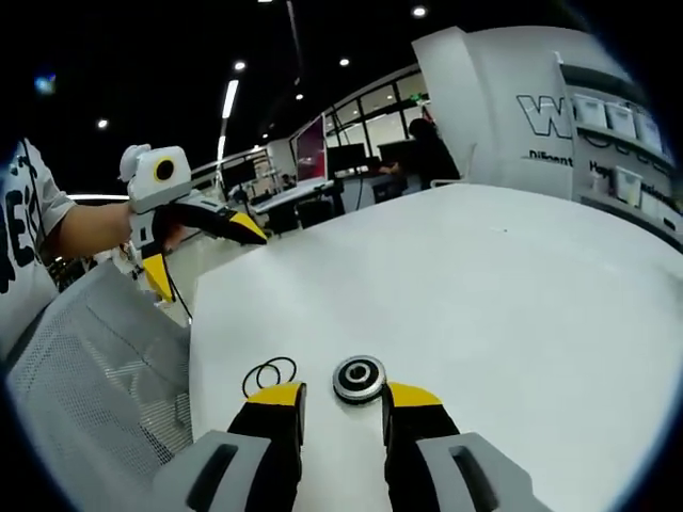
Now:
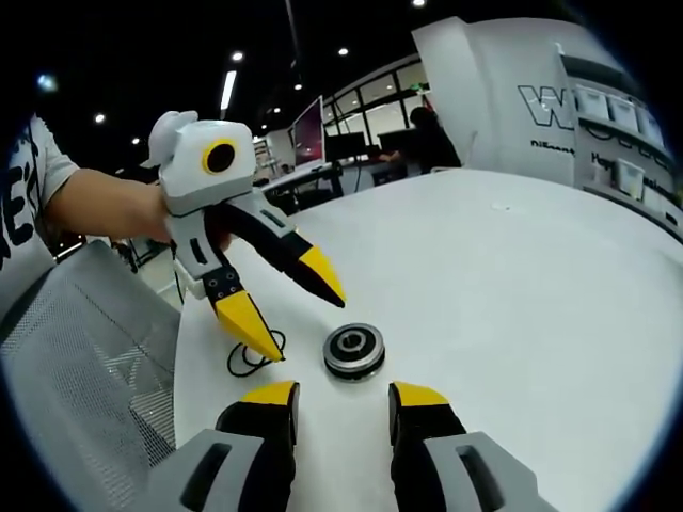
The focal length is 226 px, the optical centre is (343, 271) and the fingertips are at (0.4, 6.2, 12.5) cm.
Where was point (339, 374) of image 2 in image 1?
[347, 401]
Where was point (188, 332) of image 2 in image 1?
[200, 352]
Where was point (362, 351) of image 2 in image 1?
[367, 382]
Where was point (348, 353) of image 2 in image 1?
[354, 383]
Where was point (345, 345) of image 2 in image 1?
[352, 376]
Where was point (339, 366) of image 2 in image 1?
[347, 394]
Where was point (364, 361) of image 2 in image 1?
[368, 390]
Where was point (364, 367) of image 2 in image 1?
[368, 395]
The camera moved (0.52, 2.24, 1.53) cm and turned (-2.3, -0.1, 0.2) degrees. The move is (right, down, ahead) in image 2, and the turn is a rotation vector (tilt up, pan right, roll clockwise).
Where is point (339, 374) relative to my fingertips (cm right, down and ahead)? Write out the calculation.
Same point in image 1: (347, 401)
Lens distortion: too large to triangulate
Depth ≈ 13.8 cm
Right of the camera ≈ -0.3 cm
Down from the camera ≈ 6.8 cm
Offset = (right, down, depth) - fingertips = (-0.3, 6.8, 13.8) - (0.4, 6.2, 12.5) = (-0.7, 0.6, 1.3) cm
Between the fingers? maybe
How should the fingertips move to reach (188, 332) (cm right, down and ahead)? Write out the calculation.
Same point in image 1: (200, 352)
Lens distortion: too large to triangulate
Depth ≈ 22.6 cm
Right of the camera ≈ -19.4 cm
Down from the camera ≈ 7.6 cm
Offset = (right, down, depth) - fingertips = (-19.4, 7.6, 22.6) - (0.4, 6.2, 12.5) = (-19.8, 1.4, 10.1) cm
Between the fingers? no
